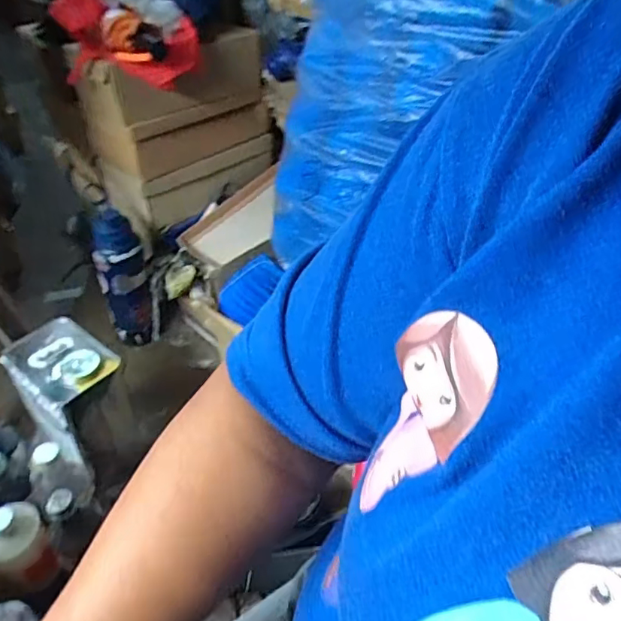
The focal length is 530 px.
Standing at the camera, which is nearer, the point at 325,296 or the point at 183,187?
the point at 325,296

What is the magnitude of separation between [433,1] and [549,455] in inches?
22.04

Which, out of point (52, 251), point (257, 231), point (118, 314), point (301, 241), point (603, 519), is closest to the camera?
point (603, 519)

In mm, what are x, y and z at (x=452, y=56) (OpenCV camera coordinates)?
(156, -279, 578)

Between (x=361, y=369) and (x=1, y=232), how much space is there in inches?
48.67

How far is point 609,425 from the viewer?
13.5 cm

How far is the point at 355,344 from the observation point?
0.722ft

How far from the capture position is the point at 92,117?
0.978 metres

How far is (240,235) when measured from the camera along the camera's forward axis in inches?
50.93

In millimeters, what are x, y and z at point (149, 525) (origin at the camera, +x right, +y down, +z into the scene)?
(-76, 102, 250)

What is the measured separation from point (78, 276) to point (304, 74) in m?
0.838

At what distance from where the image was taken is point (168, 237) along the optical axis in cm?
105.9

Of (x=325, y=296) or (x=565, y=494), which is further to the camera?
(x=325, y=296)

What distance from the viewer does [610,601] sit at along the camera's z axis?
126 millimetres

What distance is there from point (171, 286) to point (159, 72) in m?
0.367

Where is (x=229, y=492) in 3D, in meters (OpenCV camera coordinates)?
(-0.039, 0.089, 0.256)

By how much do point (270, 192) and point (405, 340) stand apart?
42.18 inches

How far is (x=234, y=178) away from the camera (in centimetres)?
111.2

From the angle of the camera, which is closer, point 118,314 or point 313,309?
point 313,309

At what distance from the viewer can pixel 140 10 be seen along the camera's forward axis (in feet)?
2.885

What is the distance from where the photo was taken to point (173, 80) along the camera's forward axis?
889 millimetres

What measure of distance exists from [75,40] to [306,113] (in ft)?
1.395

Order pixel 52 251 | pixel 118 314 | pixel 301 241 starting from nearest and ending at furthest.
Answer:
pixel 301 241 < pixel 118 314 < pixel 52 251
